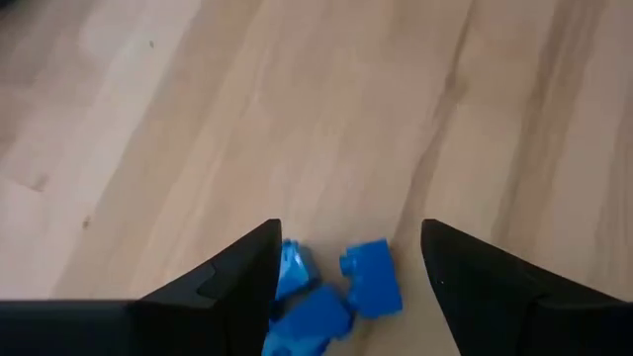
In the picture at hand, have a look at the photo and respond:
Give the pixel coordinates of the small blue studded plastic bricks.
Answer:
(371, 277)

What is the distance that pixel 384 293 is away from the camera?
0.150 meters

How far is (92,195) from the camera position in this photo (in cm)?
21.6

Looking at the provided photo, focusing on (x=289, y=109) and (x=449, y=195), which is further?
(x=289, y=109)

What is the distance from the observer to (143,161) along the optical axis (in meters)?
0.216

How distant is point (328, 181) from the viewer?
19.5 centimetres

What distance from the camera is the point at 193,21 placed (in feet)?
0.789

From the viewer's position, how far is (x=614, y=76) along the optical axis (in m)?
0.186

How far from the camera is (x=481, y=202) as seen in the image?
0.179 metres

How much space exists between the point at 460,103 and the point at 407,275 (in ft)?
0.354

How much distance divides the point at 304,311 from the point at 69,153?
0.671 feet

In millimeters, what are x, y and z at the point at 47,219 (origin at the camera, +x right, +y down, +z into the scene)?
(-186, 26, 217)

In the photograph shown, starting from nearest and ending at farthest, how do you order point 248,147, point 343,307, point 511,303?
point 511,303
point 343,307
point 248,147

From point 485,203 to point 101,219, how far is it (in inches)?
9.46

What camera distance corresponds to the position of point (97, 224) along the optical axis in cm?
21.0

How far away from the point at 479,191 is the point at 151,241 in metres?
0.200

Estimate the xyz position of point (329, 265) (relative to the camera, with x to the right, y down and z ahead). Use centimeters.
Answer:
(0.6, 4.8, 18.3)

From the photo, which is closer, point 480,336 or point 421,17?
point 480,336
